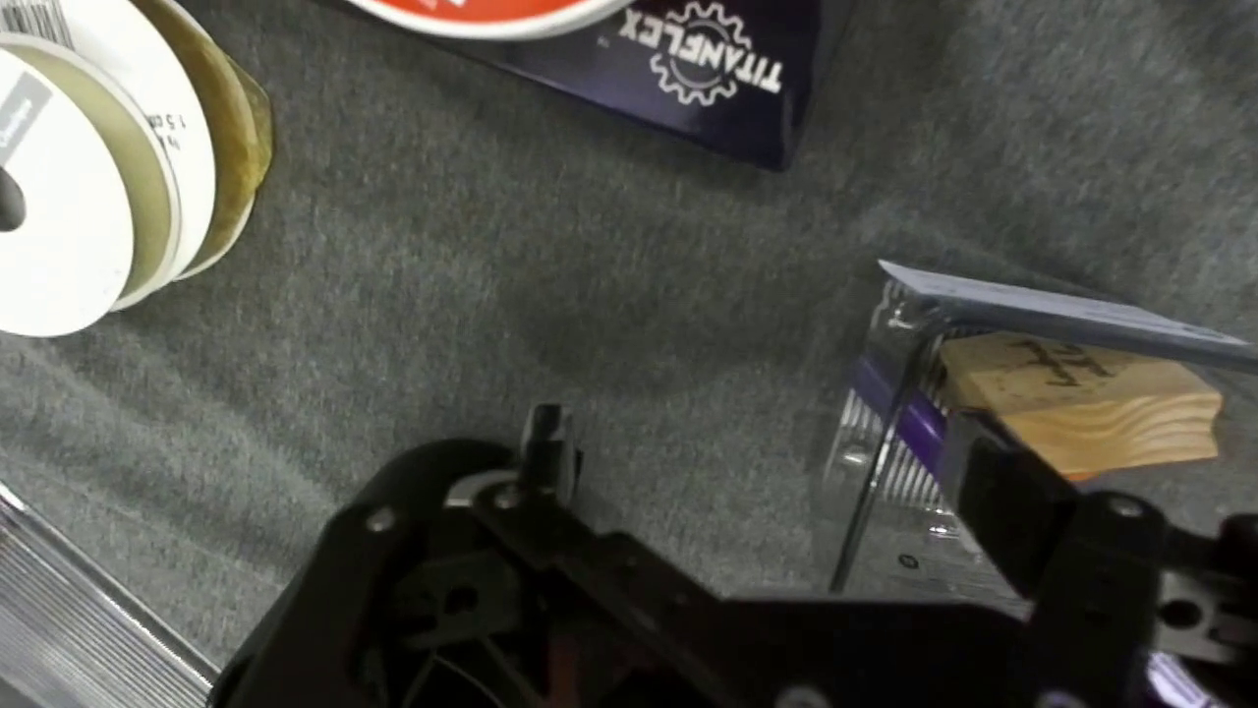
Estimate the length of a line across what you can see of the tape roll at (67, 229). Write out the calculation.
Physical size ≈ 6.9 cm
Opposite edges: (66, 96), (66, 333)
Size in the image = 333 − 96 = 237 px
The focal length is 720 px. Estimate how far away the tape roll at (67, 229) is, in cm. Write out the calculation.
Distance from the camera = focal length × physical size ÷ size in the image = 720 × 6.9 ÷ 237 = 21.0 cm
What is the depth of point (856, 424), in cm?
24.6
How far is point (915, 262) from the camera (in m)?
0.224
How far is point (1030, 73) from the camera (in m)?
0.202
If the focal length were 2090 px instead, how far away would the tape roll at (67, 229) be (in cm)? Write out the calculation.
Distance from the camera = focal length × physical size ÷ size in the image = 2090 × 6.9 ÷ 237 = 60.8 cm
